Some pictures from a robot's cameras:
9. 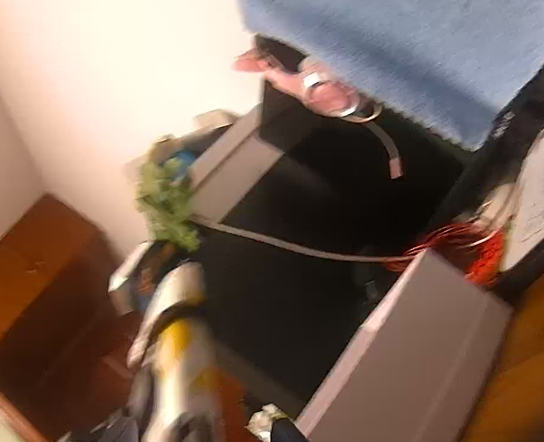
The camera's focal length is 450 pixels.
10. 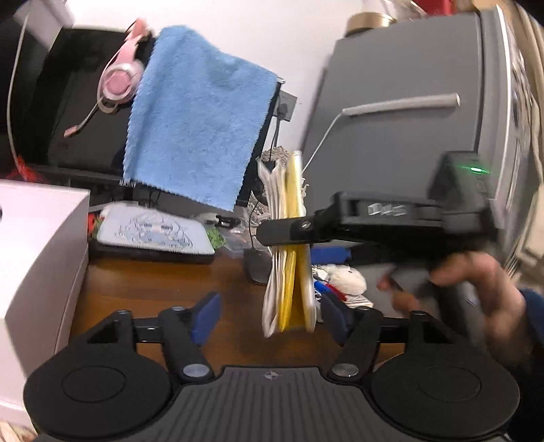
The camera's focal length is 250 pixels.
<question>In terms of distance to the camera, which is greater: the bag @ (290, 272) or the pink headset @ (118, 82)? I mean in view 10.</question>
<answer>The pink headset.</answer>
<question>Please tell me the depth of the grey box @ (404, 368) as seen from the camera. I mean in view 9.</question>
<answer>0.355m.</answer>
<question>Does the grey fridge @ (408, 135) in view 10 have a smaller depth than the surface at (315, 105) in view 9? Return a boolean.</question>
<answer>True</answer>
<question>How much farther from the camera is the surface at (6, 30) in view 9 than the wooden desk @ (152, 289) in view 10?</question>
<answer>0.936m.</answer>
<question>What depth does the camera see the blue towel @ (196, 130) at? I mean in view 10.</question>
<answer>0.511m.</answer>
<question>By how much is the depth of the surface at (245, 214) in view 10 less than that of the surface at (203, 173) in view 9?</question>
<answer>0.139m.</answer>
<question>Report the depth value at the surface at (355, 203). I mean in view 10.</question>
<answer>0.115m.</answer>
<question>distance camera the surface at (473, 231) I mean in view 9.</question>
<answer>0.630m.</answer>
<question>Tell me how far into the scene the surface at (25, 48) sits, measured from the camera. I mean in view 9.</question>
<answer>1.305m.</answer>
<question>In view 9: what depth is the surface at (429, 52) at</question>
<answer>0.485m.</answer>
